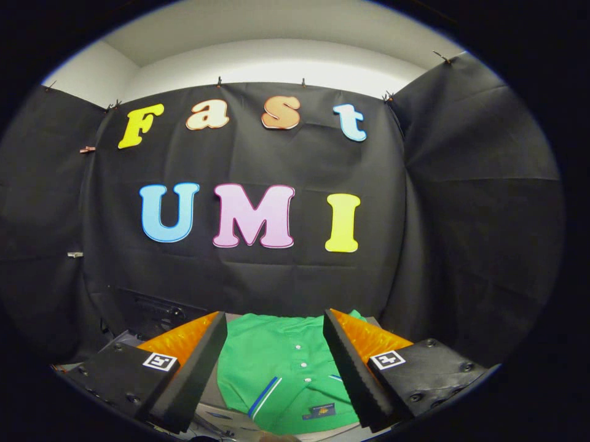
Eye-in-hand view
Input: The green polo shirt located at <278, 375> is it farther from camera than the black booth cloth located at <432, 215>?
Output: no
